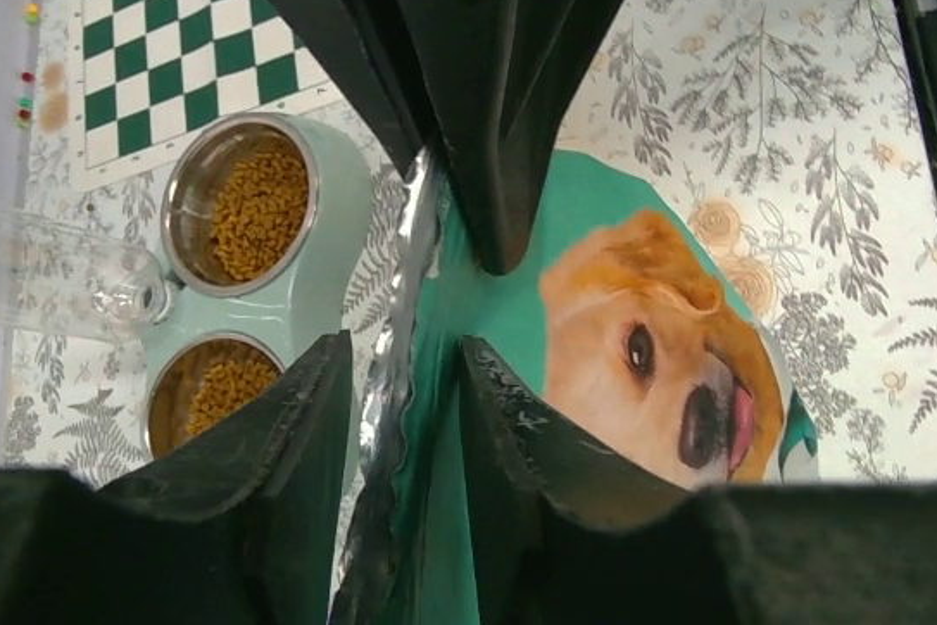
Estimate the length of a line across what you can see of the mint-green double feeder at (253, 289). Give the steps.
Real size ≈ 12.2 cm
Endpoints: (174, 277), (342, 304)
Size in pixels = √((342 − 174)² + (304 − 277)²) = 170 px
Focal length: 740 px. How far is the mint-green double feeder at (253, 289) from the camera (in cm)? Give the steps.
Distance = focal length × real size / size in pixels = 740 × 12.2 / 170 = 53.1 cm
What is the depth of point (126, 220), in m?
0.64
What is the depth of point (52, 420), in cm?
62.1
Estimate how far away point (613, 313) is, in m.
0.19
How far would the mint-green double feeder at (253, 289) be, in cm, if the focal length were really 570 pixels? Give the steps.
Distance = focal length × real size / size in pixels = 570 × 12.2 / 170 = 40.9 cm
